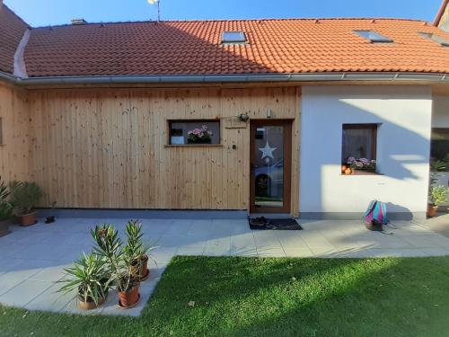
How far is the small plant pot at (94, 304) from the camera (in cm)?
240.0
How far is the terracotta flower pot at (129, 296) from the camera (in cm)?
240.8
